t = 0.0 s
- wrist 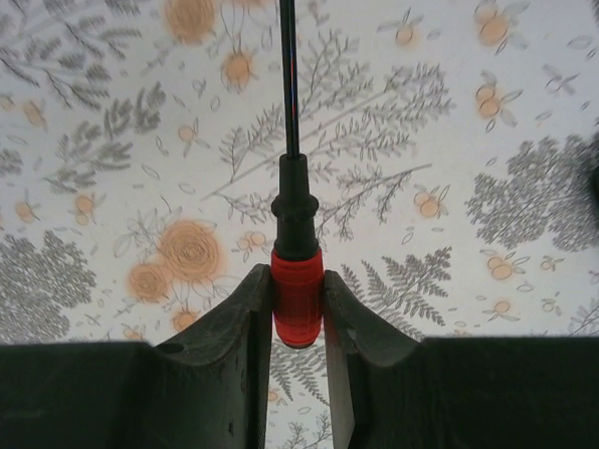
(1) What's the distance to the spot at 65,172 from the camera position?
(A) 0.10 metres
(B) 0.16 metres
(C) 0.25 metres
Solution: (C) 0.25 metres
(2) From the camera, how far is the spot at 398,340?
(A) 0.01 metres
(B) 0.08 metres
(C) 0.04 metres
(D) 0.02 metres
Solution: (B) 0.08 metres
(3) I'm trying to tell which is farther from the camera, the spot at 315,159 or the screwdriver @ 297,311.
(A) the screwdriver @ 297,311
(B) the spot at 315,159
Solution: (B) the spot at 315,159
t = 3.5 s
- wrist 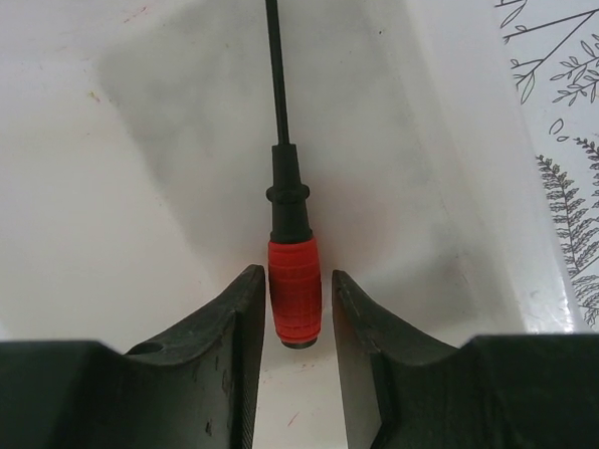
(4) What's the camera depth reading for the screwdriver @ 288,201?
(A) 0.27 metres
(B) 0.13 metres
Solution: (B) 0.13 metres
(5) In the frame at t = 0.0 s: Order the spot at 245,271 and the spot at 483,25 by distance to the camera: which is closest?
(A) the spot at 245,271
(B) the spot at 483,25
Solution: (B) the spot at 483,25
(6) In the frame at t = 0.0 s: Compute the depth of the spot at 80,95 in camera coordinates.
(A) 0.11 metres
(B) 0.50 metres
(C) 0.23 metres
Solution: (C) 0.23 metres
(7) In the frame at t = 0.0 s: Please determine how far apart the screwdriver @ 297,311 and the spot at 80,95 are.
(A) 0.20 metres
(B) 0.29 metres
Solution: (A) 0.20 metres
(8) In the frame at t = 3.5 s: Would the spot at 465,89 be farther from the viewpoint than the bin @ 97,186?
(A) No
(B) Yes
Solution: (A) No
